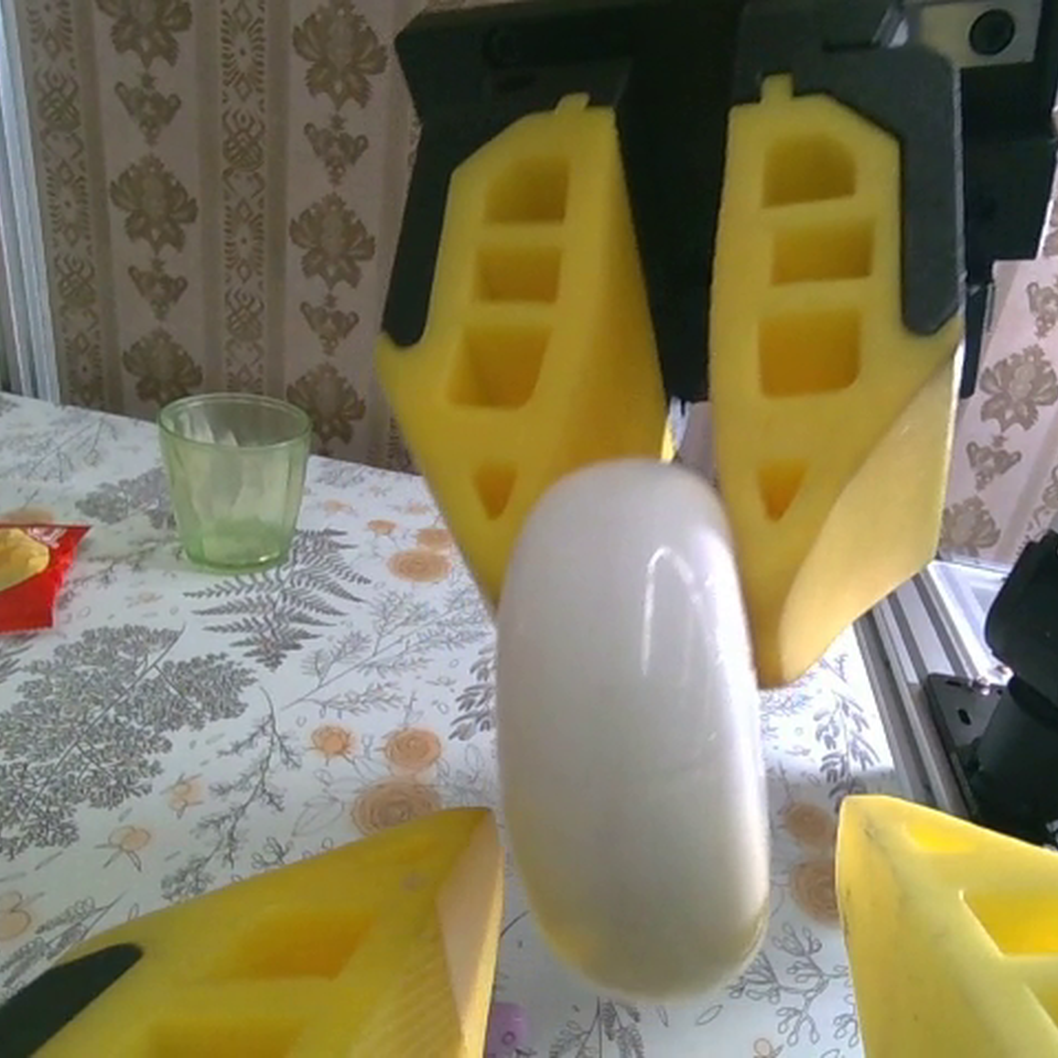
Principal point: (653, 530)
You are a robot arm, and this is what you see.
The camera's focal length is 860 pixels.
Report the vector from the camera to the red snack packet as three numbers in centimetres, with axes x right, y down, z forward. (-34.7, 2.2, 45.2)
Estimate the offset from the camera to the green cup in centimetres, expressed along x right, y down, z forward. (-24.4, -3.7, 47.7)
